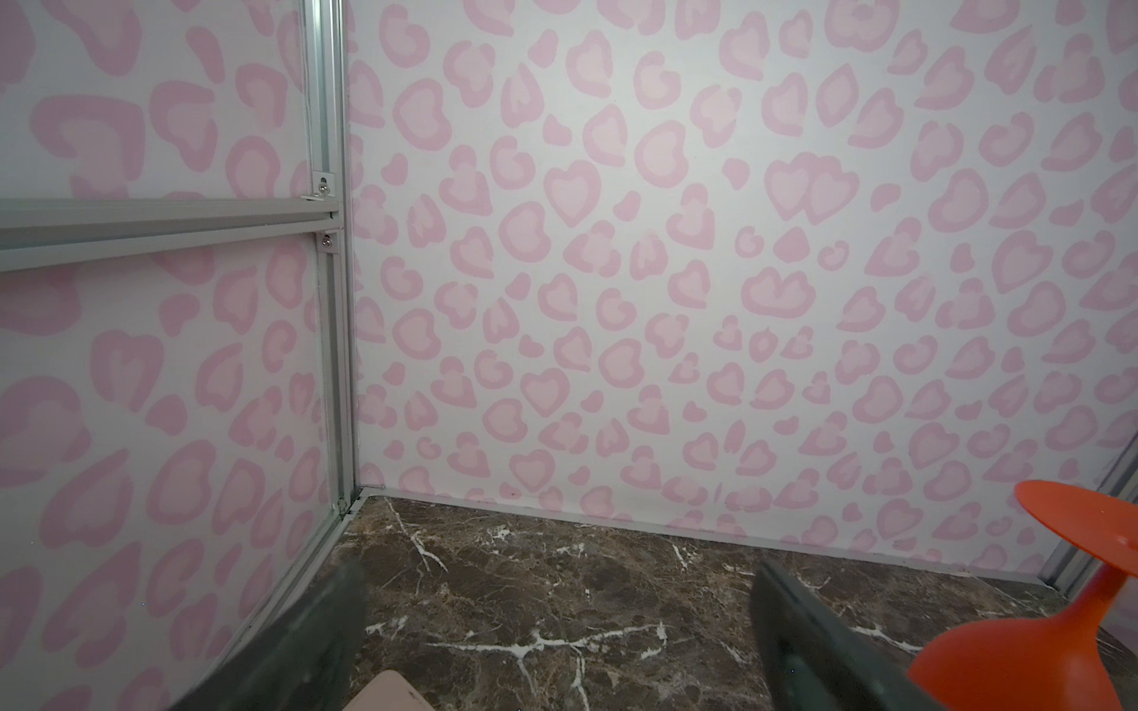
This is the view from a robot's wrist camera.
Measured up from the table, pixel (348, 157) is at 44.7 cm.
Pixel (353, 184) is 41.8 cm above the table.
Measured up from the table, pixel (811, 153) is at 53.1 cm.
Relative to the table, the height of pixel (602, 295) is 32.9 cm.
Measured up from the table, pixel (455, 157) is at 46.5 cm.
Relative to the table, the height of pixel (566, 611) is 0.0 cm.
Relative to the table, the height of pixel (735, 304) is 34.3 cm.
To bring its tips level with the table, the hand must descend 36.0 cm.
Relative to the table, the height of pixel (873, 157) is 53.6 cm.
